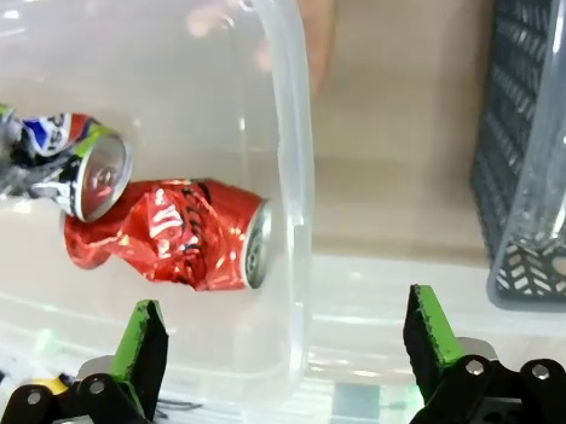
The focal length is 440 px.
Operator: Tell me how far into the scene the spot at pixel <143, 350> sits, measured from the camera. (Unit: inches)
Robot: Approx. 4.6 in.
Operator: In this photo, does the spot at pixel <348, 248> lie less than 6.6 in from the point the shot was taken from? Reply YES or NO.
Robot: NO.
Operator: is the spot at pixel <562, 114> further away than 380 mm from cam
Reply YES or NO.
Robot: NO.
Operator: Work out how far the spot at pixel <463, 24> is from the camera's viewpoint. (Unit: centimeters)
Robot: Approx. 28.2 cm.
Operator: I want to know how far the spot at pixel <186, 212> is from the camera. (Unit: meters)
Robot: Approx. 0.217 m.
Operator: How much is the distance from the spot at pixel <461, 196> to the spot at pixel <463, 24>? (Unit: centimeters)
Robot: Approx. 14.5 cm.
